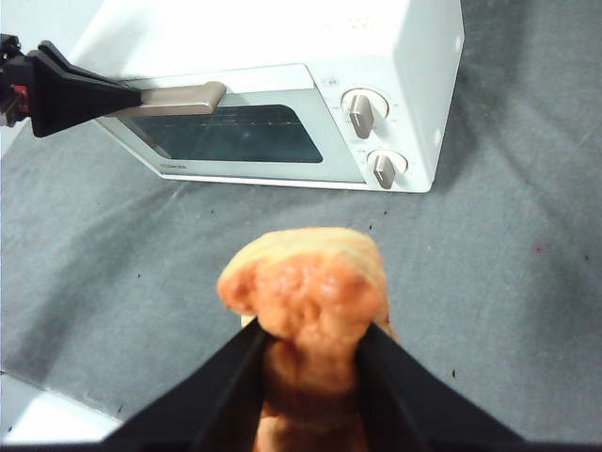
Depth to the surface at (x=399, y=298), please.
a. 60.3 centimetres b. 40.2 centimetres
b
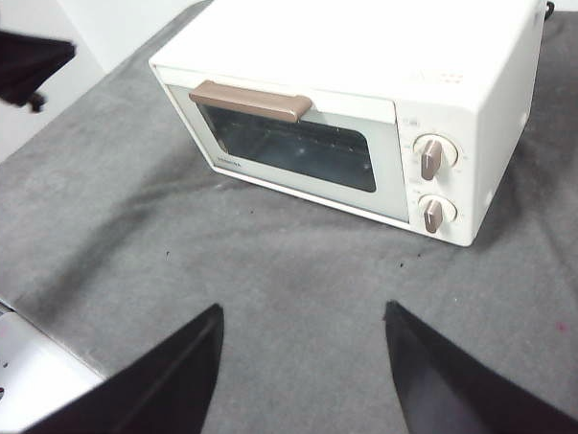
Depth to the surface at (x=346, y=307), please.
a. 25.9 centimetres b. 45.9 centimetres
b
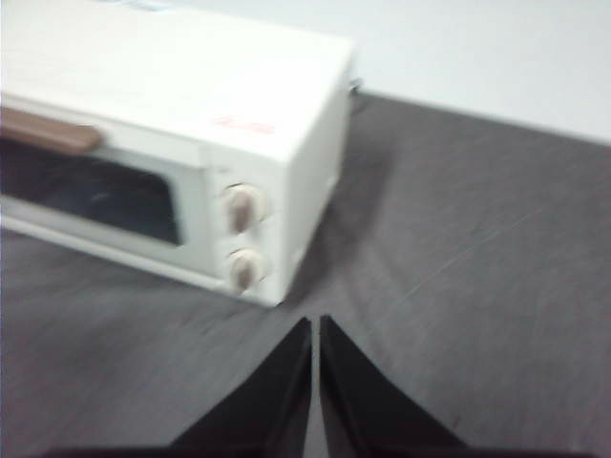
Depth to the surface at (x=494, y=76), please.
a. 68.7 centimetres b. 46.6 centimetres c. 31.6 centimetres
a
